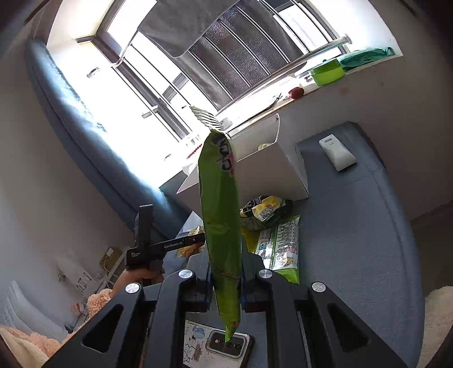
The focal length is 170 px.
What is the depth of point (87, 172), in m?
0.712
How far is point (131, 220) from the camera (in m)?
0.859
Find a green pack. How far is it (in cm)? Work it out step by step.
Location: (219, 194)
Edge pixels: (205, 236), (240, 233)
Span in the image = √((240 - 205)² + (236 - 233)²) = 35 px
True span ≈ 1.5 cm
Depth = focal length · true span / span in the image = 170 · 1.5 / 35 = 7.3 cm
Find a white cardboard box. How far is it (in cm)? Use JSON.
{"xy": [274, 170], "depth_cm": 27.6}
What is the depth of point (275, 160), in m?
0.263
